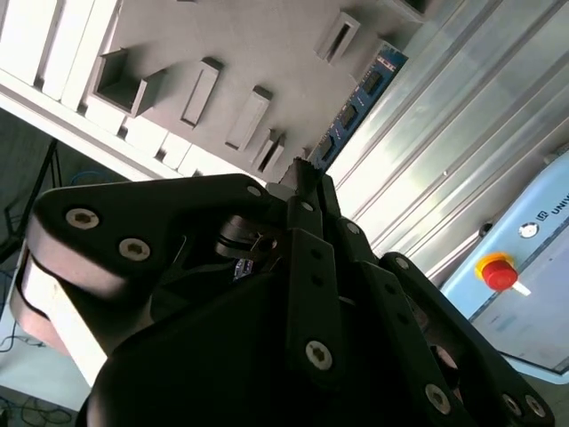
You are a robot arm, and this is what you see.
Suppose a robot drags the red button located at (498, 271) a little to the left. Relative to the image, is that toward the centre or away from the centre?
Toward the centre
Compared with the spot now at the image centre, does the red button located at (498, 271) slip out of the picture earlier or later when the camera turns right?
Later
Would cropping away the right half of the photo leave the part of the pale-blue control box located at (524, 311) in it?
No
